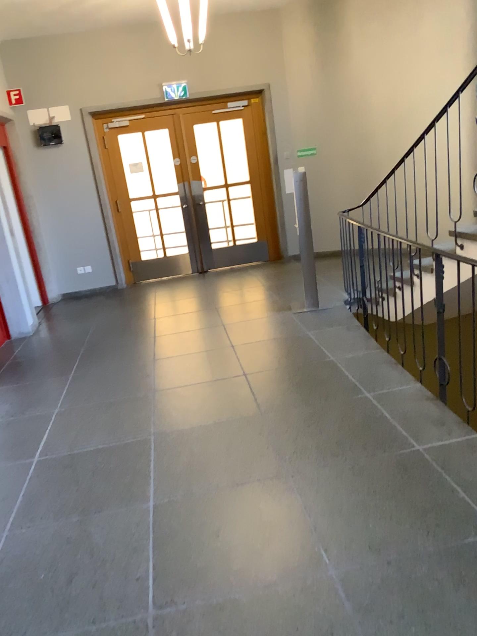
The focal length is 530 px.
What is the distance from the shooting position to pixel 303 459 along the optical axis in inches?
108

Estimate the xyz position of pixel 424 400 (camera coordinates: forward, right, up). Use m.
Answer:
(3.18, 1.13, -0.54)

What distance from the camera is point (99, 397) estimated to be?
3.88m

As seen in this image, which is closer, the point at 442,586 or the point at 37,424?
the point at 442,586

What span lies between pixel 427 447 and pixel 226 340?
2.33 meters

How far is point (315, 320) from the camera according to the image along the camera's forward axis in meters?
4.84

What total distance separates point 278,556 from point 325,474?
588 mm

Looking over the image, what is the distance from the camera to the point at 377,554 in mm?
2041

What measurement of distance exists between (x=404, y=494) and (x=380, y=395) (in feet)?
3.32

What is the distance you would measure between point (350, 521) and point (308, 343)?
7.31 ft

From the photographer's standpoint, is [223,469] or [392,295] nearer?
[223,469]

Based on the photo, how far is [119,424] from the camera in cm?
340

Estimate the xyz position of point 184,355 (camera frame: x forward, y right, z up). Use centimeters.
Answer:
(452, -46, -38)

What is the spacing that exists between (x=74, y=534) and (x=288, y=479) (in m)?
1.03

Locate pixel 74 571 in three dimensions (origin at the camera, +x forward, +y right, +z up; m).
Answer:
(2.17, -0.67, -1.07)

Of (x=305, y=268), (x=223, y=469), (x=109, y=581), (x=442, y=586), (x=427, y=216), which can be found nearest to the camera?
(x=442, y=586)

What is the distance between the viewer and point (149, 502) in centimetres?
256

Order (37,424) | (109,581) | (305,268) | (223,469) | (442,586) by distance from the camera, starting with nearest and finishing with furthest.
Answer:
(442,586)
(109,581)
(223,469)
(37,424)
(305,268)

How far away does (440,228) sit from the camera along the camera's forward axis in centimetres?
408

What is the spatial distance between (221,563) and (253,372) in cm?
193

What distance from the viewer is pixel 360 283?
181 inches

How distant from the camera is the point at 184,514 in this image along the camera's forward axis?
2434mm

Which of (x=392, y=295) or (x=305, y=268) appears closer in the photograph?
(x=392, y=295)
